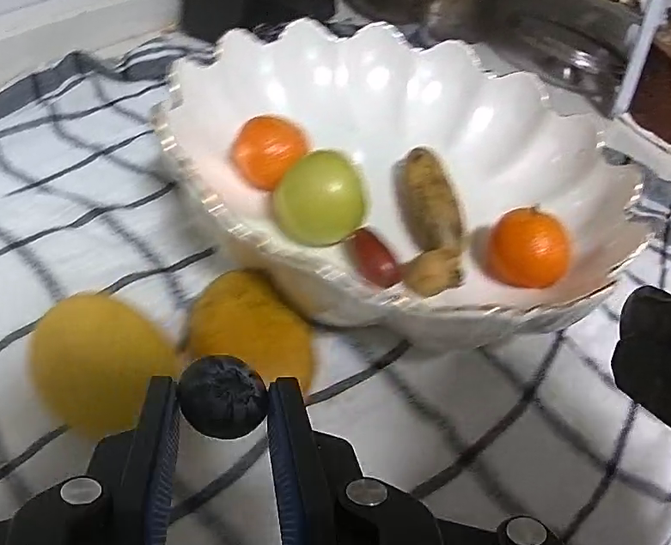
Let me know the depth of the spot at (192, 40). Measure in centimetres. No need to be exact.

48 cm

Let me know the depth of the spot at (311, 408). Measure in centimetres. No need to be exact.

22 cm

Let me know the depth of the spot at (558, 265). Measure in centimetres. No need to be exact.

27 cm

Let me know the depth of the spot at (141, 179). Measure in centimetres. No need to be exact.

31 cm

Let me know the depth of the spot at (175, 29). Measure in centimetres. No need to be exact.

50 cm

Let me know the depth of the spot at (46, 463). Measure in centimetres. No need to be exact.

18 cm

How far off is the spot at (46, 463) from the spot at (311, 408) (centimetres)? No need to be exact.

11 cm

